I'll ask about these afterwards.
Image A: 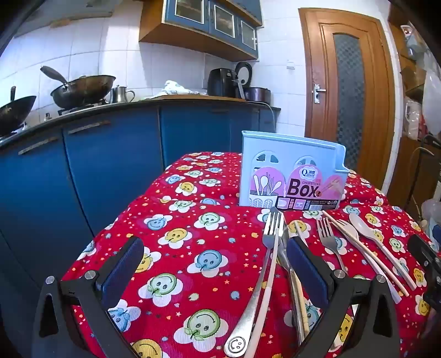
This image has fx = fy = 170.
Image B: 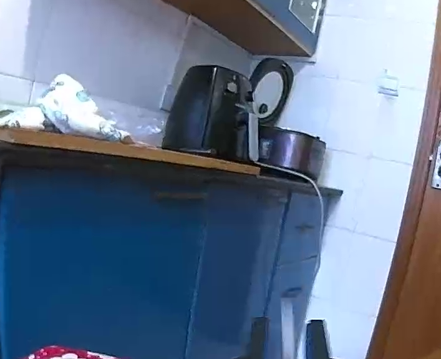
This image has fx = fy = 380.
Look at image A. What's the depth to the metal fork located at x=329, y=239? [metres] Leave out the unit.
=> 0.178
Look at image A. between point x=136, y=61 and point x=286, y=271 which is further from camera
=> point x=136, y=61
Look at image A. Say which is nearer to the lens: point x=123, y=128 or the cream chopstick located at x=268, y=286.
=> cream chopstick located at x=268, y=286
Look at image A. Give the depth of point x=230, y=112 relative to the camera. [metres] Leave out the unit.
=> 0.925
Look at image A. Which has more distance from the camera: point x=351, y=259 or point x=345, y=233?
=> point x=345, y=233
